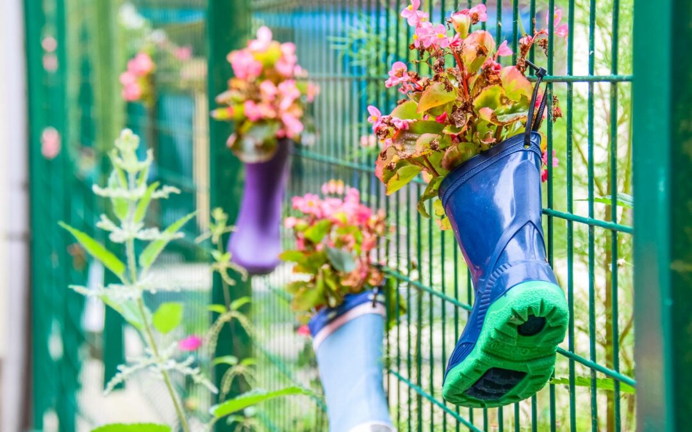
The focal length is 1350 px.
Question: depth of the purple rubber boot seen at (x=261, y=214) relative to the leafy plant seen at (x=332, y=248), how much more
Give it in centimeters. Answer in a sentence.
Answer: From the camera, the purple rubber boot seen at (x=261, y=214) is more distant than the leafy plant seen at (x=332, y=248) by 30.1 cm.

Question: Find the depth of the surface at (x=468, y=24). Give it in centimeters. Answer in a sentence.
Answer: From the viewpoint of this photo, the surface at (x=468, y=24) is 110.5 cm away.

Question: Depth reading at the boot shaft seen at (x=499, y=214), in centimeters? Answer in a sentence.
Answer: The distance between the lens and the boot shaft seen at (x=499, y=214) is 106.2 cm.

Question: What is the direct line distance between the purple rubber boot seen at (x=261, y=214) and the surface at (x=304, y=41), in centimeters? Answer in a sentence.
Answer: In the real scene, the purple rubber boot seen at (x=261, y=214) and the surface at (x=304, y=41) are separated by 23.9 cm, point to point.

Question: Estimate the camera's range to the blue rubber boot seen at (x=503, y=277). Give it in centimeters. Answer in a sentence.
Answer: The depth at the blue rubber boot seen at (x=503, y=277) is 103.7 cm.

